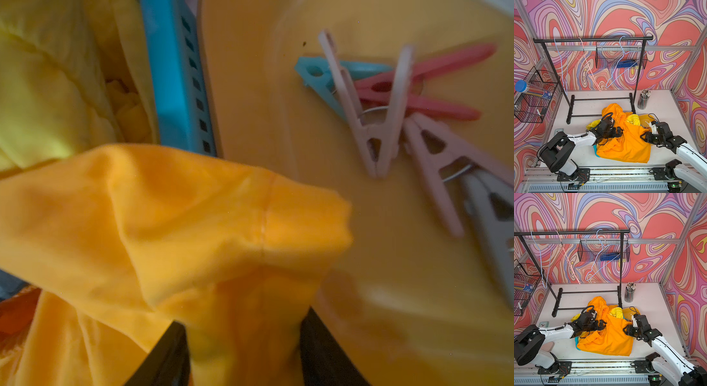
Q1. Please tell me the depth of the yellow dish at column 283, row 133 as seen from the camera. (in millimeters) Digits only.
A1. 159

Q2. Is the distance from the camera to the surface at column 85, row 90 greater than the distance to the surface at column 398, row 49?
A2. No

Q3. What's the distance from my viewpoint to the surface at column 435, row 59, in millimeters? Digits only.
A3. 110

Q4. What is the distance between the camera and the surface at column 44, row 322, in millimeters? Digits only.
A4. 126

